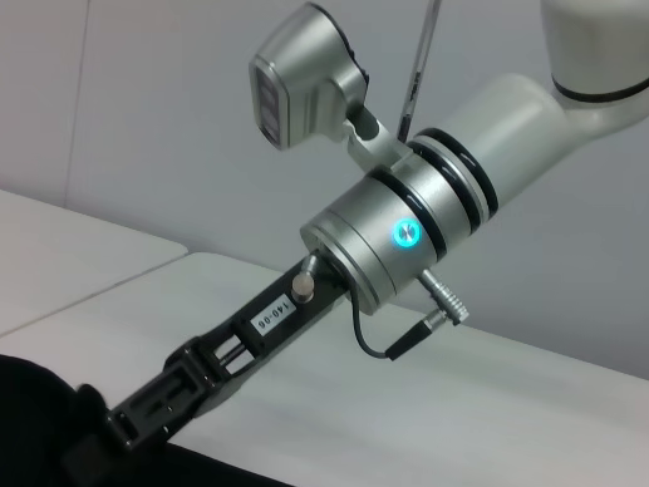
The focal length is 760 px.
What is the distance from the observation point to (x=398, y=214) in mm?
403

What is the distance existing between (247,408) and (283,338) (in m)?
0.155

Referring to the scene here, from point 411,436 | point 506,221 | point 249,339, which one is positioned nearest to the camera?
point 249,339

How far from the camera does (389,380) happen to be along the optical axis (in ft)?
2.082

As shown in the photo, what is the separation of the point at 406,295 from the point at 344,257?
46.1 cm

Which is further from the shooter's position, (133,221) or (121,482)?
(133,221)

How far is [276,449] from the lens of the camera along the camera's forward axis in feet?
1.602

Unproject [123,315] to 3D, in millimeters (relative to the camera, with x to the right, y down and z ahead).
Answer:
(-171, 62, 645)

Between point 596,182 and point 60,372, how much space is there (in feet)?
1.783

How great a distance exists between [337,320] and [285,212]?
166mm

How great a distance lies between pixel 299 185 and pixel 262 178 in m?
0.043

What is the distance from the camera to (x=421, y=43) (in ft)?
2.578

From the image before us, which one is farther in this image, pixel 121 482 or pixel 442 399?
pixel 442 399

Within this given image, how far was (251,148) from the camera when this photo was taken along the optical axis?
2.806 feet

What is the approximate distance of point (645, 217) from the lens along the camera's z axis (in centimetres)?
78.1

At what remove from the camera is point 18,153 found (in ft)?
3.069

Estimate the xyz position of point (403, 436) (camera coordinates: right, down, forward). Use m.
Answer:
(0.056, 0.137, 0.544)

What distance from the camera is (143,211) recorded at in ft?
2.980

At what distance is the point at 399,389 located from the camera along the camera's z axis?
0.622m

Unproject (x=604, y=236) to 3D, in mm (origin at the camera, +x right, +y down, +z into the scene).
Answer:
(282, -7, 792)

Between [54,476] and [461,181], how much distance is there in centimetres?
26.1

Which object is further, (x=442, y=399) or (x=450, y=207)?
(x=442, y=399)

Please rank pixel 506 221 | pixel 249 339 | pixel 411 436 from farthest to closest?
1. pixel 506 221
2. pixel 411 436
3. pixel 249 339
